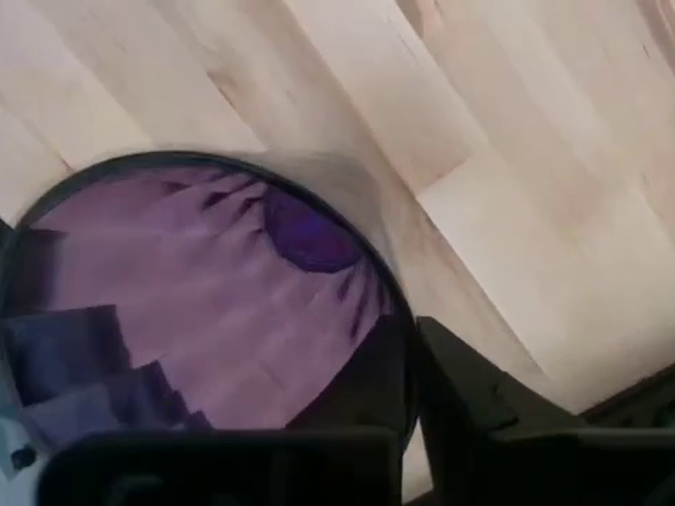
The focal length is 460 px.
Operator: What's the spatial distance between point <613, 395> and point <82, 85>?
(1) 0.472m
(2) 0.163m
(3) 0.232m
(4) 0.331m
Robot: (4)
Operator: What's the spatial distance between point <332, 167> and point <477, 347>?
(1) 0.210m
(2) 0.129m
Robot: (2)
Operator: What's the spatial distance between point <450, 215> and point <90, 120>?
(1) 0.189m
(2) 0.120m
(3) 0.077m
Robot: (1)
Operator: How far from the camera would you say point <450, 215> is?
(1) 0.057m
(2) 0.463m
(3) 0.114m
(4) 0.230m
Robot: (4)
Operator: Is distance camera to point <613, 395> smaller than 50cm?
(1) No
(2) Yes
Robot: (2)
